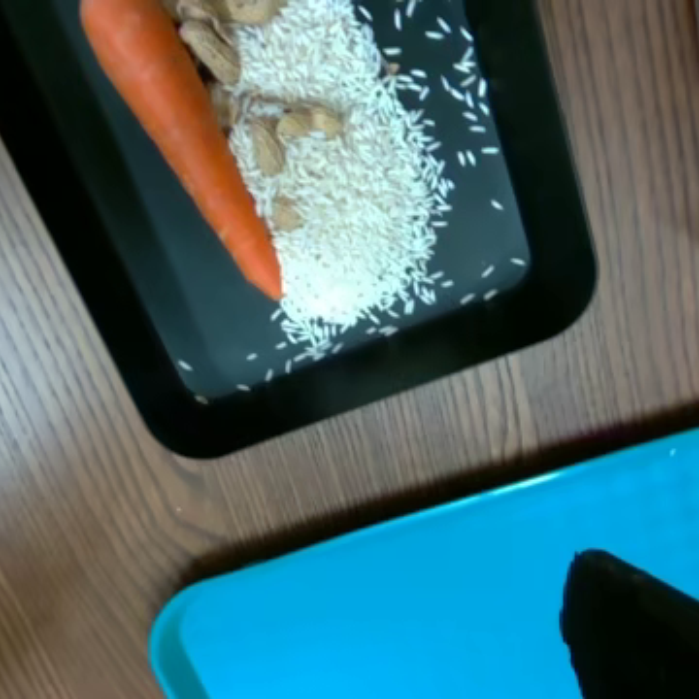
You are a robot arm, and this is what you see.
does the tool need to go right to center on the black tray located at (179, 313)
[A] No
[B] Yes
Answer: A
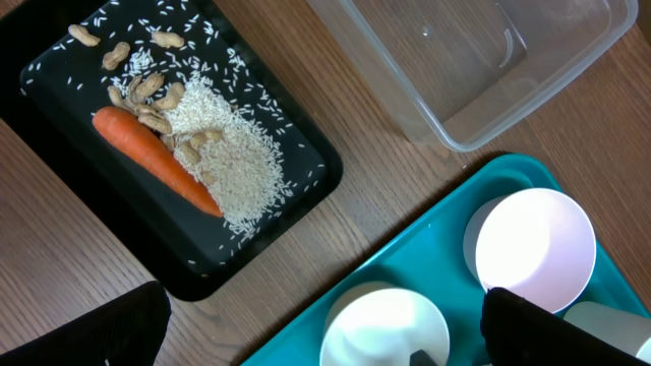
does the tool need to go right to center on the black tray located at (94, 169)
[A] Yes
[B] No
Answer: B
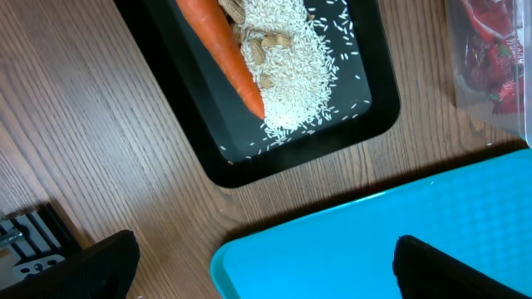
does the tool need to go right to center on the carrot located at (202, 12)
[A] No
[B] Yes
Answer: A
